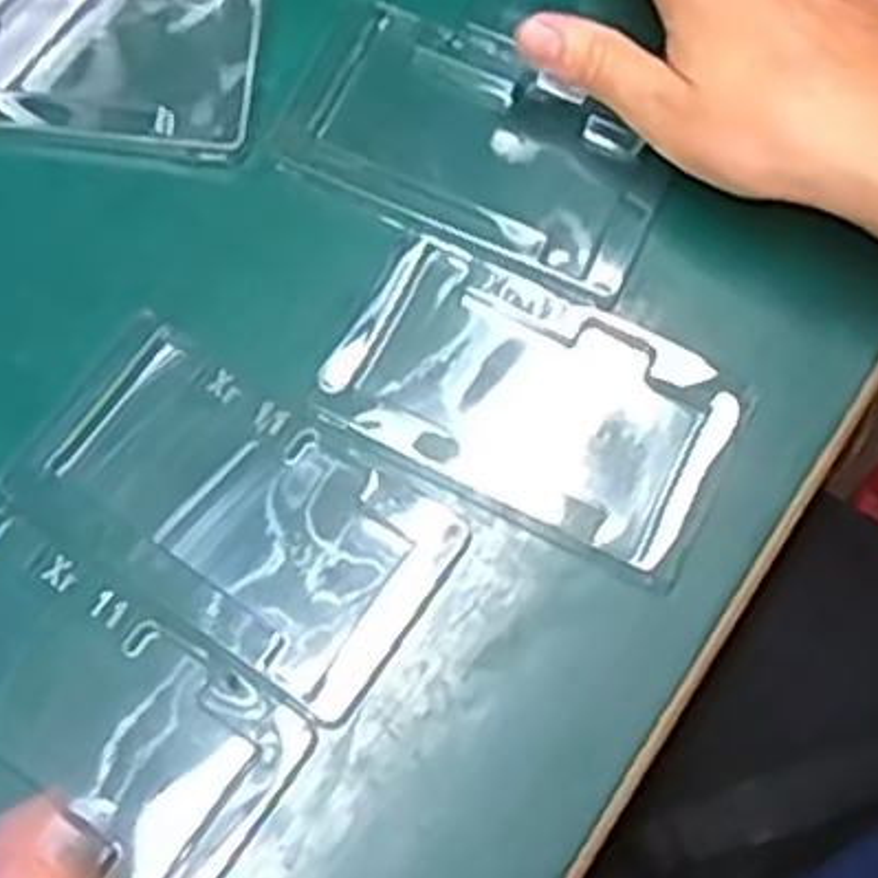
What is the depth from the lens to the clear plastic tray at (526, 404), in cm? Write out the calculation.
Edges: (353, 319), (701, 492)
Real size parallel to the image plane ≈ 12.3 cm
Apparent size = √((701 − 353)² + (492 − 319)²) = 389 px
Focal length ≈ 1330 px
Distance = focal length × real size ÷ apparent size = 1330 × 12.3 ÷ 389 = 42.1 cm
